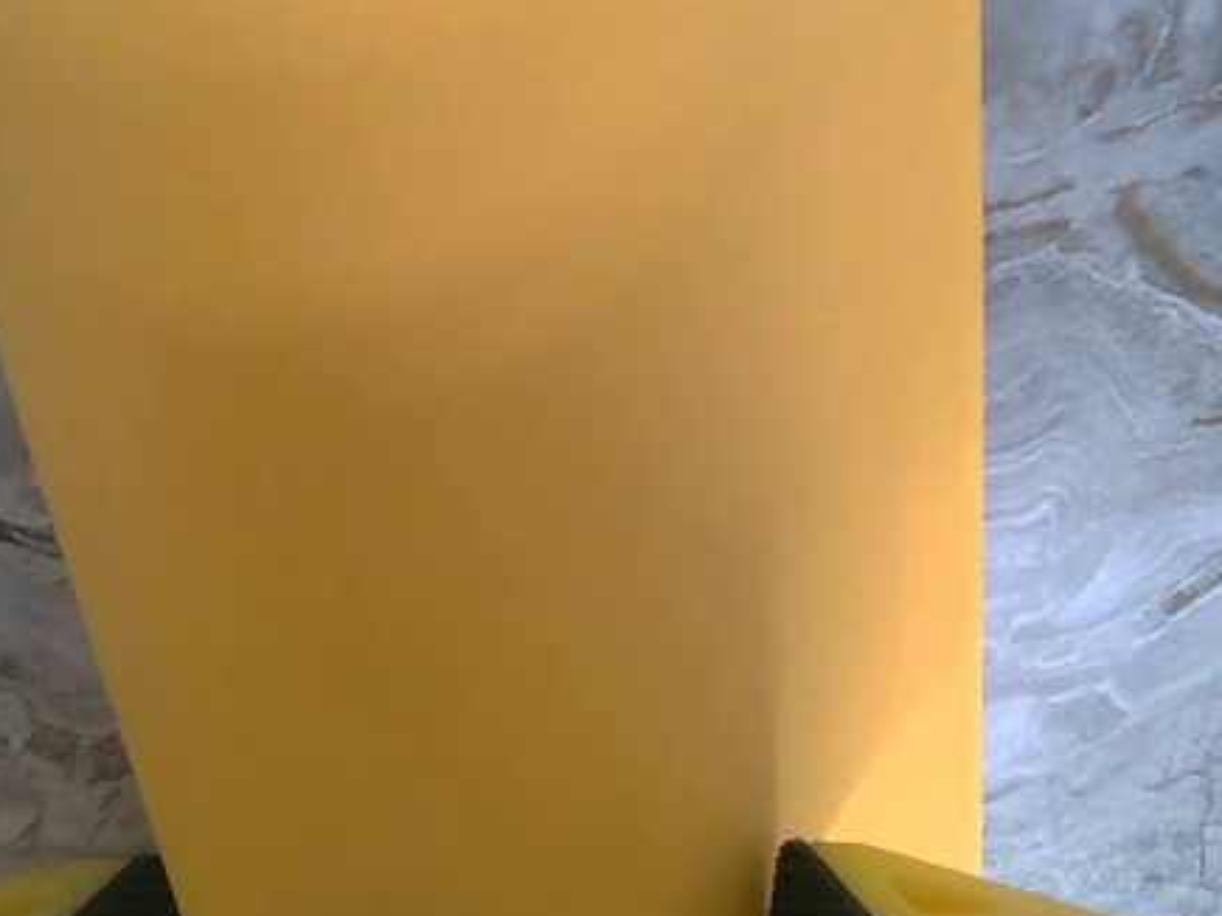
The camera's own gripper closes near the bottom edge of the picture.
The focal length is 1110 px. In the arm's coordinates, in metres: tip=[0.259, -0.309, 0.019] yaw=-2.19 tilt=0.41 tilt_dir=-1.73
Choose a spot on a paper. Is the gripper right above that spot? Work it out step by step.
Paper: pixel (464, 375)
Spot straight below the gripper: (463, 901)
Gap right in the picture ≈ 0.000 m
Gap up in the picture ≈ 0.044 m
Picture right, in the arm's axes = (cos(yaw), sin(yaw)) = (cos(-2.19), sin(-2.19)) = (-0.580, -0.814)
Picture up, in the arm's axes = (-sin(yaw), cos(yaw)) = (0.814, -0.580)
Move = gap right × picture right + gap up × picture up = 0.000 × (-0.580, -0.814) + 0.044 × (0.814, -0.580) = (0.036, -0.026) m
Goal = tip + move = (0.259, -0.309) + (0.036, -0.026) = (0.295, -0.335) m
Distance to move = √(0.036² + (-0.026)²) = 0.044 m
Lined up (within 0.02 m)? 0.044 ≥ 0.02, so no
